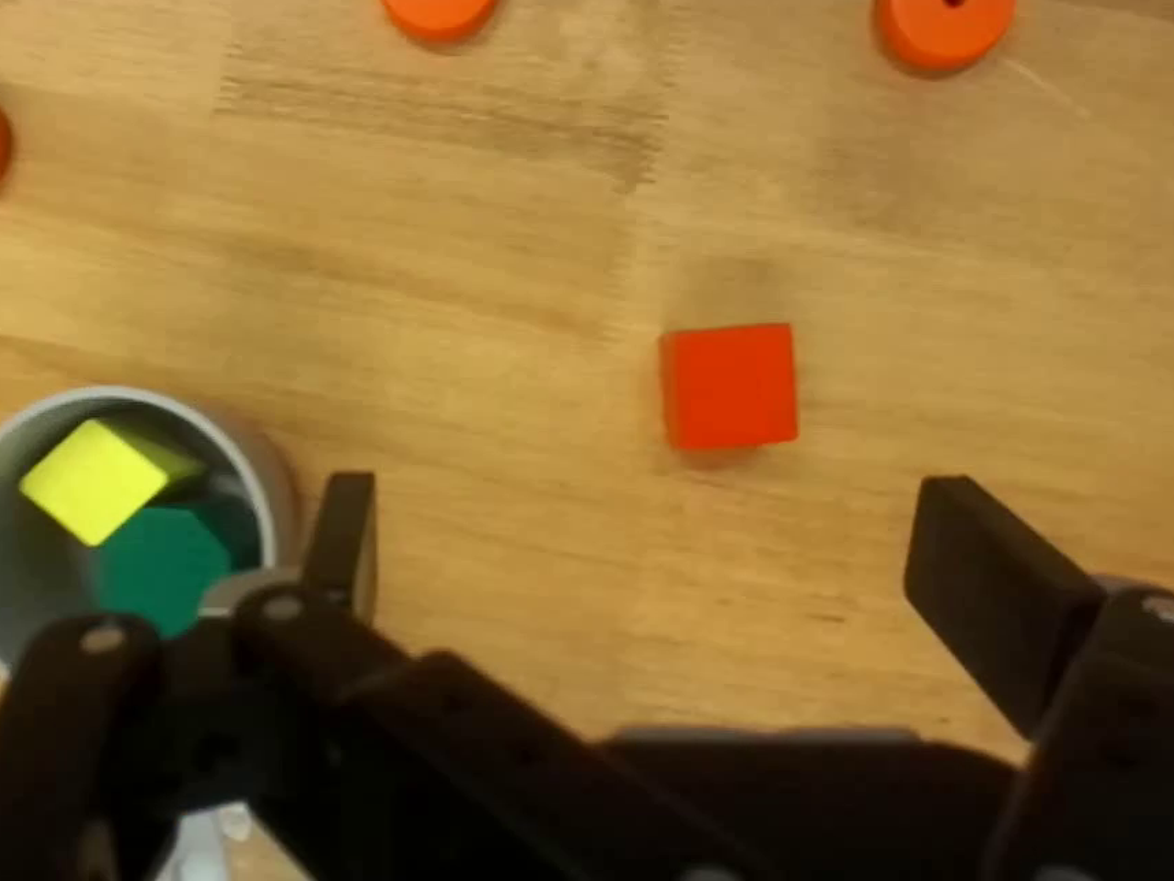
Looking at the yellow block at [93, 483], how wide is it? Tell me briefly.
=> I'd estimate 0.034 meters.
What's the distance from my viewpoint to the green block at [163, 567]? Tell me briefly.
=> The camera is 0.272 meters from the green block at [163, 567].
Could you estimate how far the orange block at [731, 387] is from the camera? Tell me briefly.
=> I'd say 0.276 meters.
Check whether the orange block at [731, 387] measures more than 0.067 meters from side to side. True or false?
=> false
